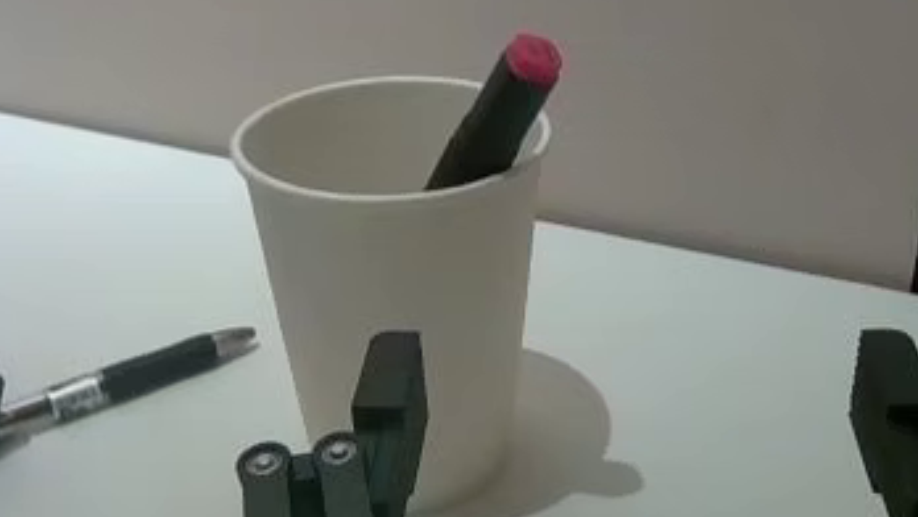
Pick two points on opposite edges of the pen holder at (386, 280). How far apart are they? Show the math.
Real size ≈ 13.1 cm
Edge pixels: (388, 77), (489, 481)
Size in pixels = √((489 − 388)² + (481 − 77)²) = 416 px
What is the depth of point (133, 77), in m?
0.552
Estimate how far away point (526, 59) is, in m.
0.250
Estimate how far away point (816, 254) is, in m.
0.446
